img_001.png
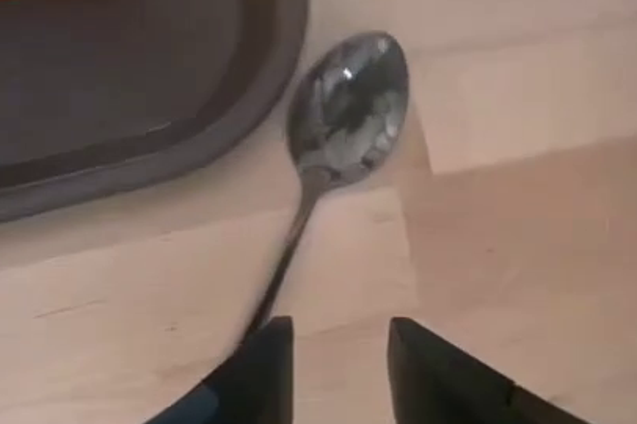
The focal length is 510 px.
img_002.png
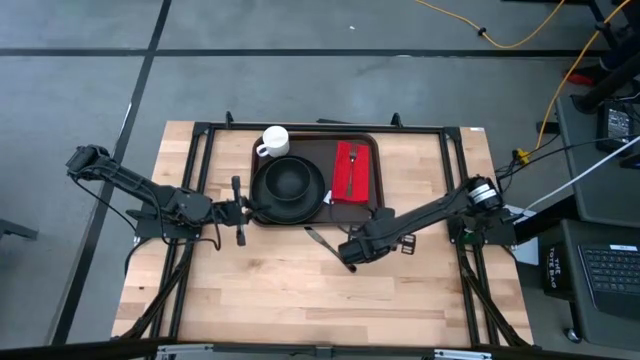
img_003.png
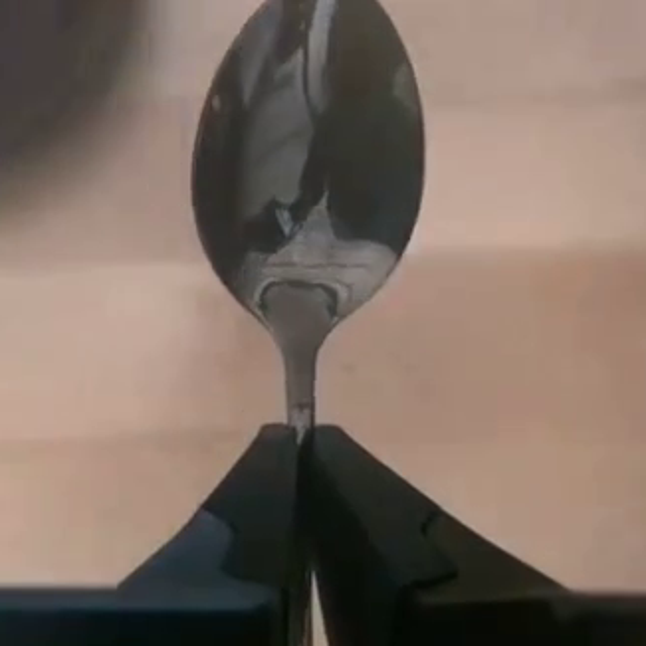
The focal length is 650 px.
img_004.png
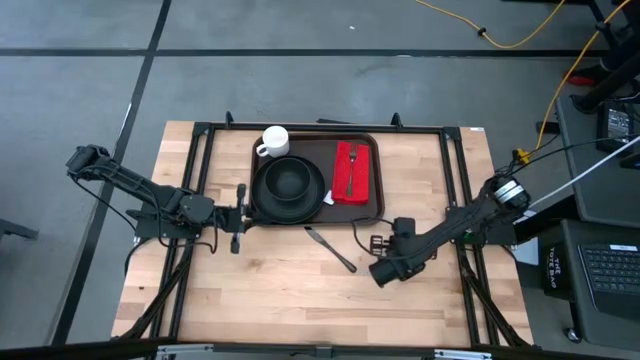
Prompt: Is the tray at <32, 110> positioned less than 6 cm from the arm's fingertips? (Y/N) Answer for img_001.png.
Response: N

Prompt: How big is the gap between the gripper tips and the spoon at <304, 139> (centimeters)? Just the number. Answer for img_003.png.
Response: 5.4

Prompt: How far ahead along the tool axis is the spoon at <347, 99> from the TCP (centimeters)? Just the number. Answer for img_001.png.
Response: 9.1

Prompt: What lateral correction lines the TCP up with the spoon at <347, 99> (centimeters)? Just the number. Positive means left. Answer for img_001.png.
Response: -0.7

